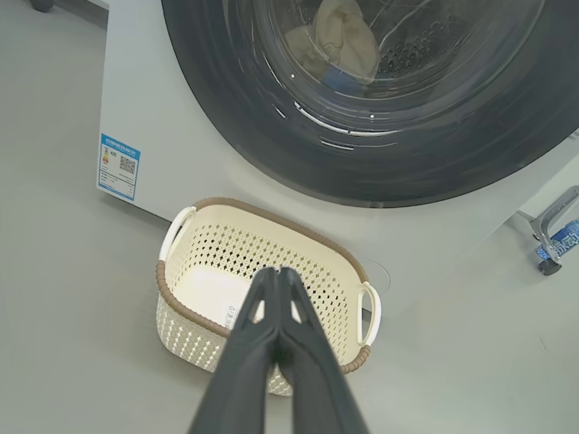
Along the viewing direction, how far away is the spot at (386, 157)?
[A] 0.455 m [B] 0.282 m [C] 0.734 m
A
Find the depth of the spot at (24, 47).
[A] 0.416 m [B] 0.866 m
B
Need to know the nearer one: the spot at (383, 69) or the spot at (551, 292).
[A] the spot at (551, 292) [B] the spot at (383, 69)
B
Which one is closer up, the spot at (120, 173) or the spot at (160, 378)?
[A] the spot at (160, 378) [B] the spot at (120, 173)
A
